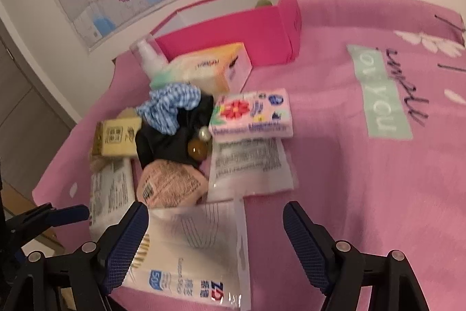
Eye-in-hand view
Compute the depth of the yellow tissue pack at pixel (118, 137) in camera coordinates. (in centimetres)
roughly 25.6 cm
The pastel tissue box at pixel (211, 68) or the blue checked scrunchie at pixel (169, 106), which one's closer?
the blue checked scrunchie
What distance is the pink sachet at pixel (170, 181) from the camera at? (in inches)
roughly 7.9 in
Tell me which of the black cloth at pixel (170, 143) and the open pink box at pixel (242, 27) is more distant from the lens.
the open pink box
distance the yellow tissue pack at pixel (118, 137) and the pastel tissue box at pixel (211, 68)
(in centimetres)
roughly 14.9 cm
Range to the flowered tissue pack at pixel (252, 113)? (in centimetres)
roughly 18.1 cm
